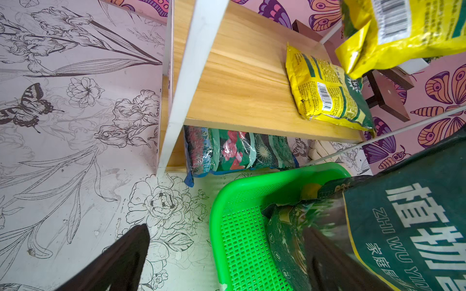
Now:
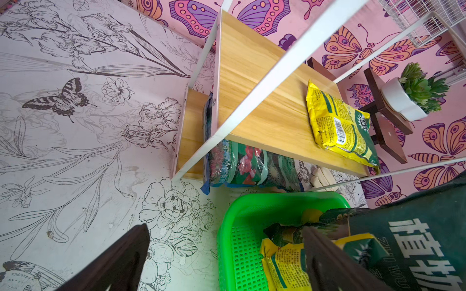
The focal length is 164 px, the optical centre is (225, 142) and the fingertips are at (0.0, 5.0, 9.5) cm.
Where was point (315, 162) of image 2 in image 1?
[299, 135]
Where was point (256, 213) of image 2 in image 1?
[250, 196]
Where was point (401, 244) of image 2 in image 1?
[401, 213]
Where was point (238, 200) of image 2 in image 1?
[226, 187]
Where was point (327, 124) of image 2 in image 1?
[310, 90]
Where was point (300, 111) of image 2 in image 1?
[279, 81]
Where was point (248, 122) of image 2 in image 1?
[213, 102]
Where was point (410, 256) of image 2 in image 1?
[410, 225]
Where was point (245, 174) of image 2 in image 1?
[230, 159]
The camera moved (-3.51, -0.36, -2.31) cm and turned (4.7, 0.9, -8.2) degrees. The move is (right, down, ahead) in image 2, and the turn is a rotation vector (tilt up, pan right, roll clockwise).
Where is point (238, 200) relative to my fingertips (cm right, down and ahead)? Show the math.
Same point in image 1: (226, 187)
Lens distortion: small
Without the rotation = (226, 187) rotated by (-4.7, -0.9, 8.2) degrees = (216, 201)
Disparity in x = 216 − 238 = -22 px
Pixels from centre = 216 − 225 = -9 px
Depth = (focal length × move right − pixels from centre × move ahead) ÷ disparity = (164 × (-3.51) − (-9) × (-2.31)) ÷ (-22) = (-575.64 − 20.79) ÷ (-22) = -596.43 ÷ (-22) = 27.1 cm
Right of the camera ≈ 2.1 cm
Down from the camera ≈ 8.9 cm
From the fingertips = (right, down, depth) − fingertips = (2.1, 8.9, 27.1) − (0.0, 5.0, 9.5) = (2.1, 3.9, 17.6) cm
Between the fingers? no
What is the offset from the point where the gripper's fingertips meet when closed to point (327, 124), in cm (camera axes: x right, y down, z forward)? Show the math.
Same point in image 1: (310, 90)
Lens distortion: small, but non-square pixels can throw off triangulation
Estimated depth ≈ 22.9 cm
Right of the camera = (x − centre x) × depth ÷ focal length = (327 − 225) × 22.9 ÷ 164 = 14.2 cm
Down from the camera = (y − centre y) × depth ÷ focal length = (124 − 142) × 22.9 ÷ 164 = -2.5 cm
From the fingertips = (right, down, depth) − fingertips = (14.2, -2.5, 22.9) − (0.0, 5.0, 9.5) = (14.2, -7.5, 13.4) cm
Between the fingers? no
